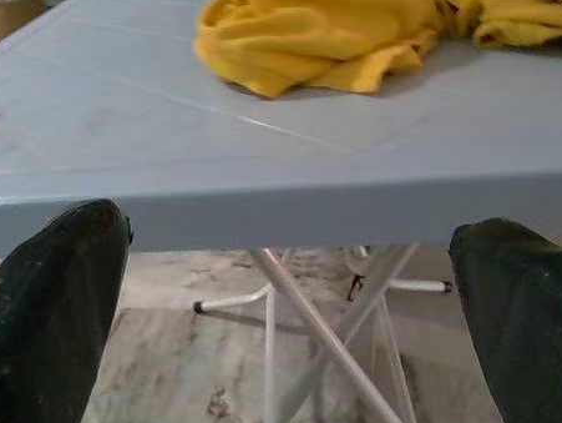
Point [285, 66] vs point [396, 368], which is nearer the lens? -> point [285, 66]
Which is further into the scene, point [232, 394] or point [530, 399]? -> point [232, 394]
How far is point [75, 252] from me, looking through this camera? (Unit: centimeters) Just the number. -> 7
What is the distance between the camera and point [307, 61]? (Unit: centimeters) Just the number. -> 35
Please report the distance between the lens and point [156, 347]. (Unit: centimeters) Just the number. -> 114
